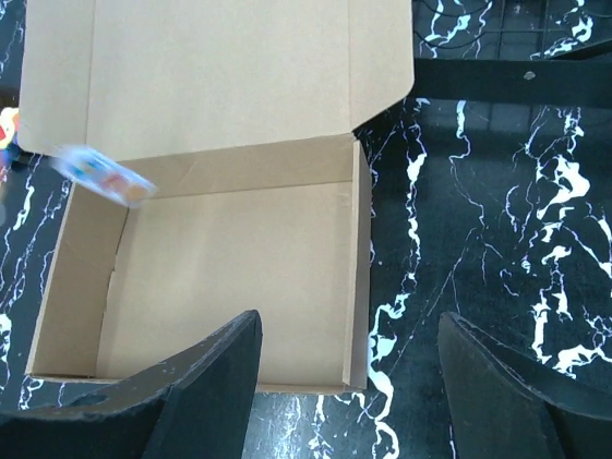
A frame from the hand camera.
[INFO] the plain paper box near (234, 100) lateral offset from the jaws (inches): left 3.8
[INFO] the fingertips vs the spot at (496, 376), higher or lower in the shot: higher
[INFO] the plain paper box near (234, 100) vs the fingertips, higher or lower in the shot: higher
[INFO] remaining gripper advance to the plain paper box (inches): 9.8
